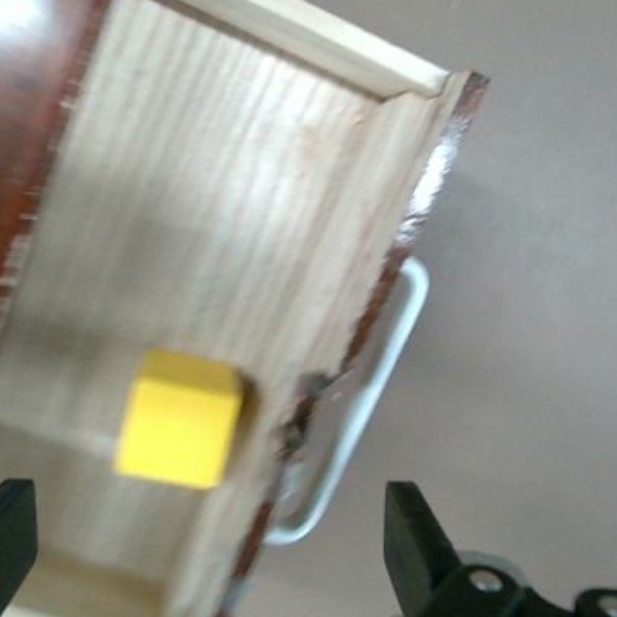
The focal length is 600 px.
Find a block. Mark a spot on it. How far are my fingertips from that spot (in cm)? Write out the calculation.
Where the fingertips would meet: at (210, 512), depth ≈ 16.4 cm
Block: at (180, 418), depth ≈ 28.8 cm
Ahead = object depth − fingertip depth = 28.8 − 16.4 = 12.4 cm
Right of the fingertips ≈ -2.2 cm
Down from the fingertips ≈ 0.1 cm
Distance = √(ahead² + right² + down²) = √(12.4² + (-2.2)² + 0.1²) = 12.6 cm
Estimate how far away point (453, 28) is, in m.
0.409
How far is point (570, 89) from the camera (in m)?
0.420
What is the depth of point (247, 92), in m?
0.294
